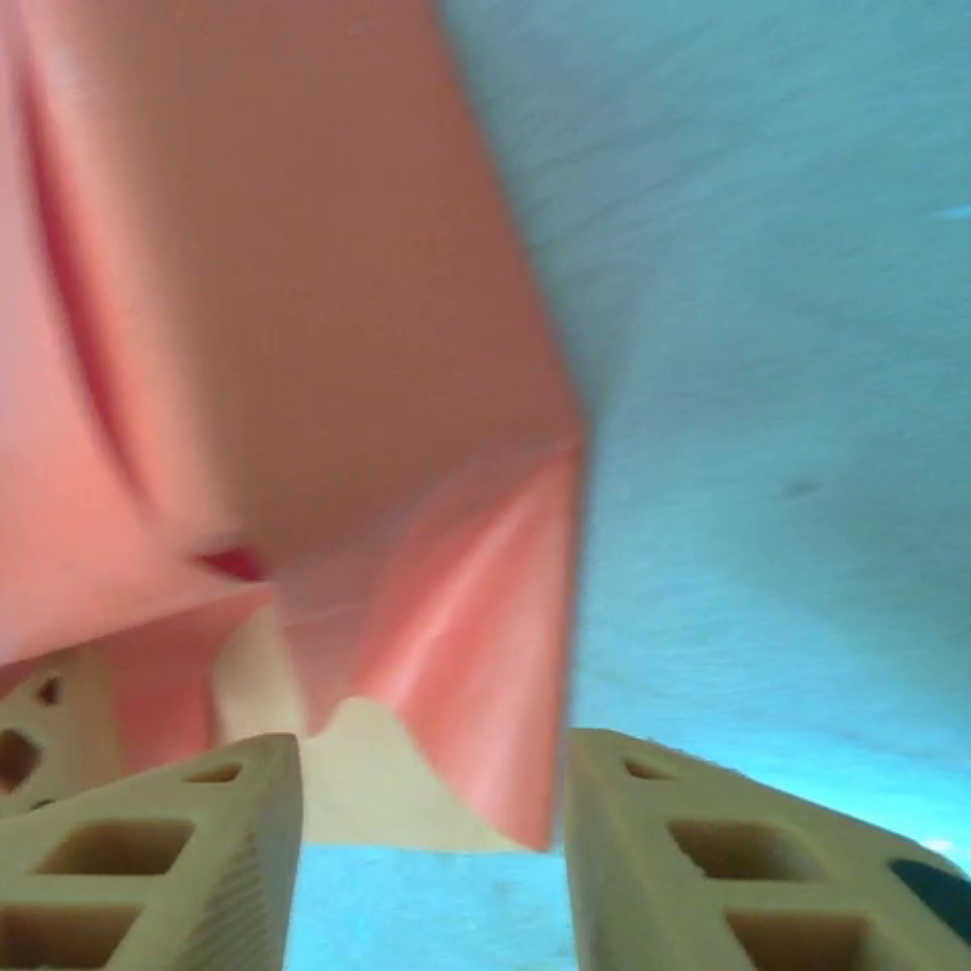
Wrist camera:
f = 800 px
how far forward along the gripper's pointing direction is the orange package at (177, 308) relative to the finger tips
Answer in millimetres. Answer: 23 mm.
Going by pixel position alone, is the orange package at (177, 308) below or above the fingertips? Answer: Above.
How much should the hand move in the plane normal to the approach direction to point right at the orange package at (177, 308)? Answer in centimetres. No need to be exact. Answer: Left by 3 cm and up by 5 cm.
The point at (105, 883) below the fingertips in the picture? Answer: Yes.
